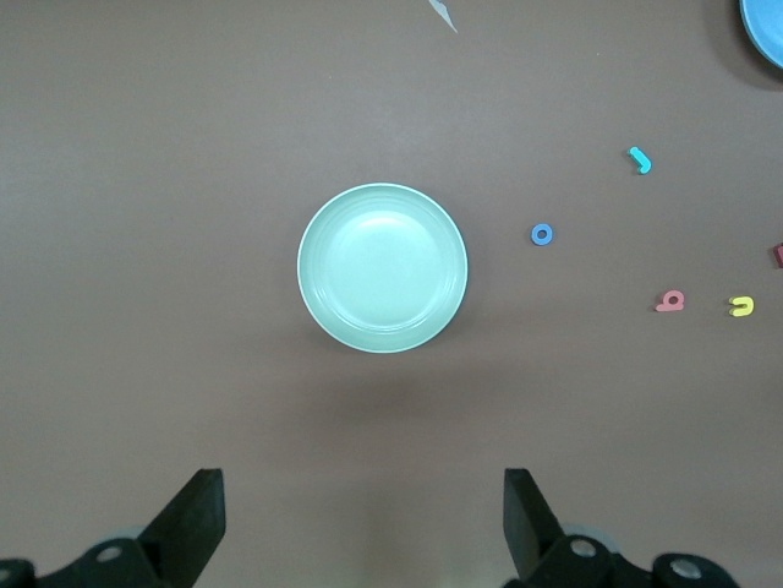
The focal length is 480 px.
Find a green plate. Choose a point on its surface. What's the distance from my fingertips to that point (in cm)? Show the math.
Where the fingertips would meet: pixel (365, 478), depth ≈ 16.4 cm
Green plate: pixel (381, 268), depth ≈ 57.2 cm
Forward = object depth − fingertip depth = 57.2 − 16.4 = 40.8 cm
Right of the fingertips ≈ -0.7 cm
Down from the fingertips ≈ -9.9 cm
Distance = √(forward² + right² + down²) = √(40.8² + (-0.7)² + (-9.9)²) = 42.0 cm
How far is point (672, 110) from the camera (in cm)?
53.6
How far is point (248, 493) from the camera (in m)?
0.630
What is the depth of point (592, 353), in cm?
58.6
